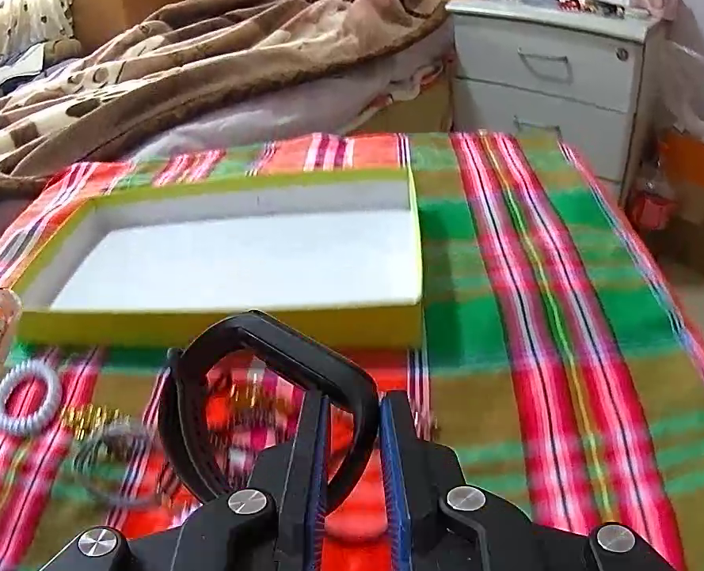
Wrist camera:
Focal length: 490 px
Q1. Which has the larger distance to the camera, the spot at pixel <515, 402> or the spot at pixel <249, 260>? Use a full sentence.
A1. Given the spot at pixel <515, 402> and the spot at pixel <249, 260>, the farther one from the lens is the spot at pixel <249, 260>.

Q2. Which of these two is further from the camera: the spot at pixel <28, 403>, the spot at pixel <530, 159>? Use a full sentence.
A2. Measured from the camera, the farther of the spot at pixel <28, 403> and the spot at pixel <530, 159> is the spot at pixel <530, 159>.

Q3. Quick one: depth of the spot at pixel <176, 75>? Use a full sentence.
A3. The camera is separated from the spot at pixel <176, 75> by 69.4 centimetres.

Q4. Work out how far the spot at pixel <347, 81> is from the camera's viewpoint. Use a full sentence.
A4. From the lens, the spot at pixel <347, 81> is about 78.8 centimetres away.

